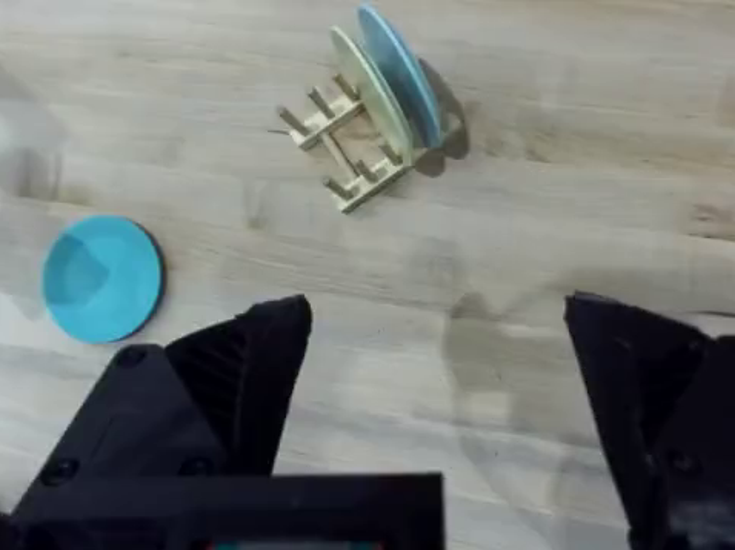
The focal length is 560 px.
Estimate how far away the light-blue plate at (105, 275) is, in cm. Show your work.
True size ≈ 11.5 cm
Opposite edges: (103, 215), (103, 341)
Apparent size = 341 - 215 = 126 px
Distance from the camera = focal length × true size / apparent size = 560 × 11.5 / 126 = 51.1 cm
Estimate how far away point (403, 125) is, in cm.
37.6
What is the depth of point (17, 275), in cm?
52.6
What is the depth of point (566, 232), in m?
0.46
